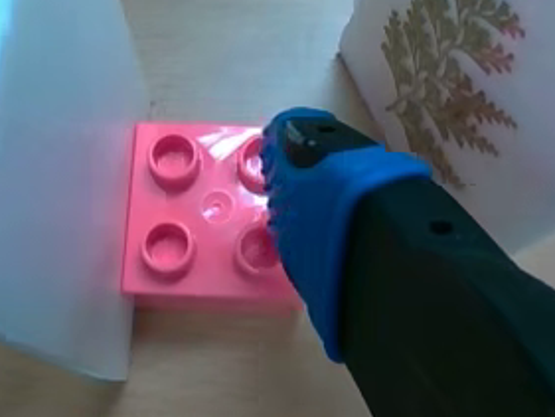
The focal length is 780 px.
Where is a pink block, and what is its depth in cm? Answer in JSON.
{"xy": [198, 240], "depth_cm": 14.5}
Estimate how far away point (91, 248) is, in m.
0.097
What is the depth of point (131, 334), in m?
0.158
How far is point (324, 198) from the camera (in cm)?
8.5
